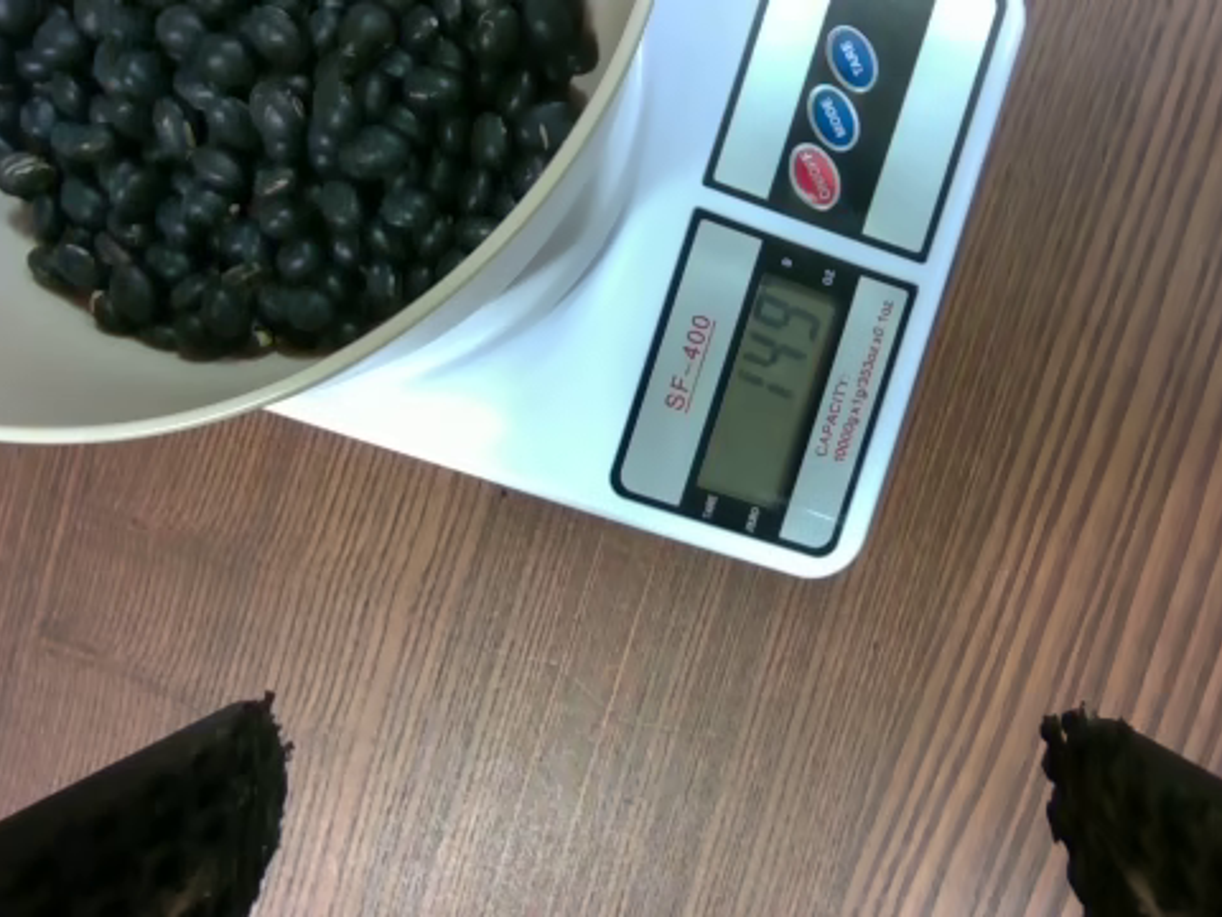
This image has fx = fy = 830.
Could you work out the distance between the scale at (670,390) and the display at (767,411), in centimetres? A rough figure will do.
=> Roughly 2 cm.
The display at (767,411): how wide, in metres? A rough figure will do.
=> Roughly 0.02 m.
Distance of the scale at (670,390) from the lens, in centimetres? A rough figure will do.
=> Roughly 19 cm.
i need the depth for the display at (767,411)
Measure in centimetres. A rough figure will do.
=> Roughly 19 cm.
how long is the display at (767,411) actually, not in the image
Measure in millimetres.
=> Roughly 51 mm.
